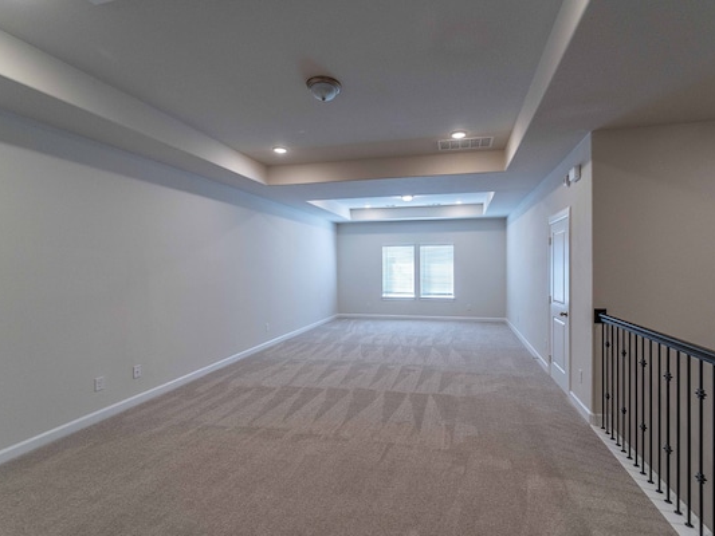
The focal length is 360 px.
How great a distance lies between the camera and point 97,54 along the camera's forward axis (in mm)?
2528

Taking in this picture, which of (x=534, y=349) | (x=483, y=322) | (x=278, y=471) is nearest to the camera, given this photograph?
(x=278, y=471)

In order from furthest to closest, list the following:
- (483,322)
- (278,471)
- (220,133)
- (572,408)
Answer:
(483,322) → (220,133) → (572,408) → (278,471)

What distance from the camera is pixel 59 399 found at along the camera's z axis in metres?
3.11

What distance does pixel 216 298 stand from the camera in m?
4.92

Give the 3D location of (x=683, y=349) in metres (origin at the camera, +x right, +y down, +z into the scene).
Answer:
(1.77, 0.44, 1.81)

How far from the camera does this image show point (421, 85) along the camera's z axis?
2800 millimetres

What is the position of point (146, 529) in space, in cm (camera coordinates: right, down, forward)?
(-113, 142, 201)

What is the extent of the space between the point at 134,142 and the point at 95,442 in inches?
103

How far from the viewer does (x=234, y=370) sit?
4852 millimetres

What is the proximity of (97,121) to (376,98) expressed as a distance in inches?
88.8

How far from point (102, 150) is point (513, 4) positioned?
11.8 feet

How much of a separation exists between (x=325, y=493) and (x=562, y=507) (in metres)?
1.41

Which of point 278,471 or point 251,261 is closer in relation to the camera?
point 278,471

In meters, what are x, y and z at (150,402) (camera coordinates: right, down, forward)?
(-2.11, 1.39, 3.81)

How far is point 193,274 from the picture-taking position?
4560 millimetres

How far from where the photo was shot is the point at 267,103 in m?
3.19

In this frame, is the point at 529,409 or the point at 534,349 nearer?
the point at 529,409

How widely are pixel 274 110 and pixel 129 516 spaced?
10.4 ft

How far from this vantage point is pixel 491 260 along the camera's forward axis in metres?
8.44

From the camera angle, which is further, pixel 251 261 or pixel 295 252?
pixel 295 252

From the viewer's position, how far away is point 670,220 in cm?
279

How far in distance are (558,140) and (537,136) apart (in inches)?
10.7
